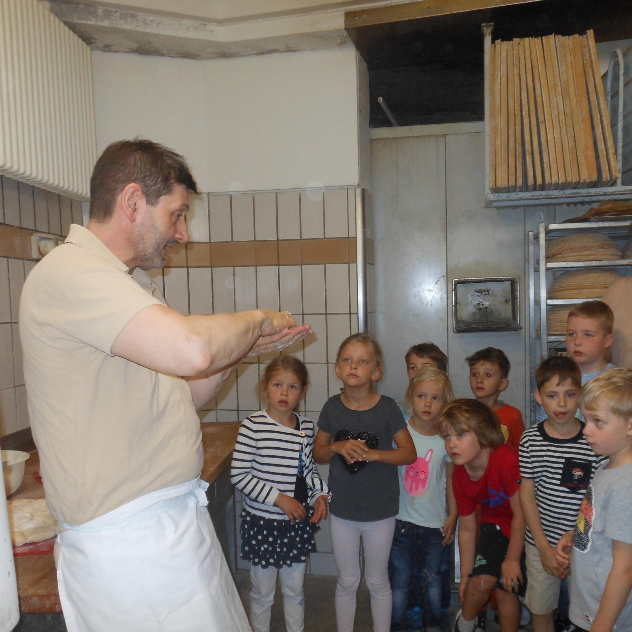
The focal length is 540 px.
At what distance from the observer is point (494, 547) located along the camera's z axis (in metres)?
2.15

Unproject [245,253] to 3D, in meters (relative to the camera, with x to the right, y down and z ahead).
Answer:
(-0.39, -0.35, 3.06)

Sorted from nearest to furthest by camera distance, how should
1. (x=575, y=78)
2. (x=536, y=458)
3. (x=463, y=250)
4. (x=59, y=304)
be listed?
(x=59, y=304) → (x=536, y=458) → (x=575, y=78) → (x=463, y=250)

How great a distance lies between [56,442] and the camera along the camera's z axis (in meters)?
1.20

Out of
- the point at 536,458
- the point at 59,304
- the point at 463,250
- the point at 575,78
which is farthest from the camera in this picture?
the point at 463,250

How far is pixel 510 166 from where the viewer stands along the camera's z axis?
8.53 ft

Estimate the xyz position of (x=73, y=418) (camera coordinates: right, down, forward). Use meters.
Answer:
(-0.53, 0.22, 1.19)

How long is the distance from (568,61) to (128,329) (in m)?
2.53

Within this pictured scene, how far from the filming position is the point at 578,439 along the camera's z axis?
1.98m

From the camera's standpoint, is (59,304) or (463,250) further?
(463,250)

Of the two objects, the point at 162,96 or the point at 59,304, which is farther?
the point at 162,96

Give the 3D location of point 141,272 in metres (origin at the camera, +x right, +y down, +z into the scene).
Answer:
(-0.73, -0.18, 2.28)

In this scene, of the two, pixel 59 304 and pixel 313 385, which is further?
pixel 313 385

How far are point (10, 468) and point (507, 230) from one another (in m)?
2.79

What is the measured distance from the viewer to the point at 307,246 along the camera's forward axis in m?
3.00

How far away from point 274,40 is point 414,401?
1974 mm

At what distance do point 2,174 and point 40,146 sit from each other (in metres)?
0.21

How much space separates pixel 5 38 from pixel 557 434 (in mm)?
2606

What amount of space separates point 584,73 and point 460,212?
980mm

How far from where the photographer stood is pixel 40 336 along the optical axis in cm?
117

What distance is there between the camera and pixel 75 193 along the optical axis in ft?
8.80

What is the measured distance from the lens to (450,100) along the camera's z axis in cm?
389

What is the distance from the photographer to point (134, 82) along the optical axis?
301 centimetres
